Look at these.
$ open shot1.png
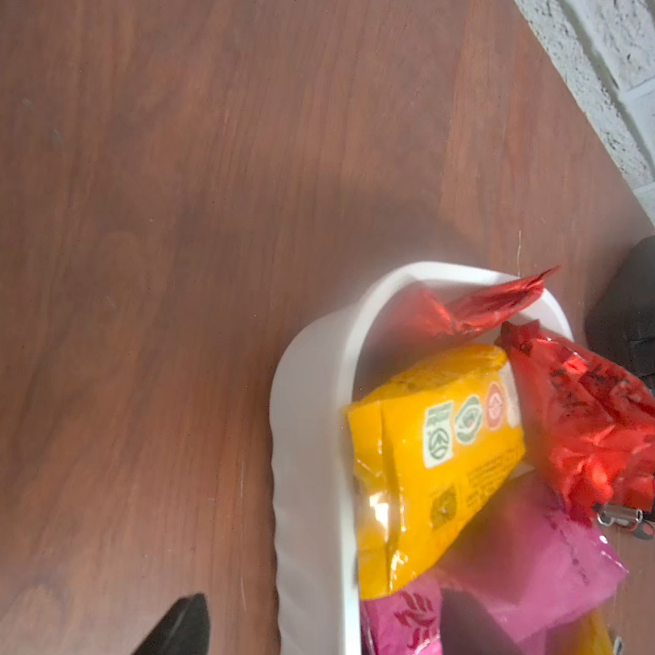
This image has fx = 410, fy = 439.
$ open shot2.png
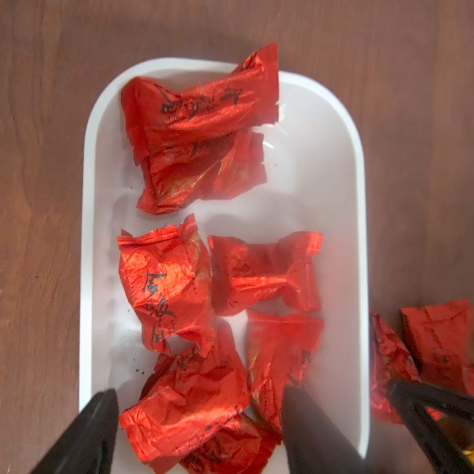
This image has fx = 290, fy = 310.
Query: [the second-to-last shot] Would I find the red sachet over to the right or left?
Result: right
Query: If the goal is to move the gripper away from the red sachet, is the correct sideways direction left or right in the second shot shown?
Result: right
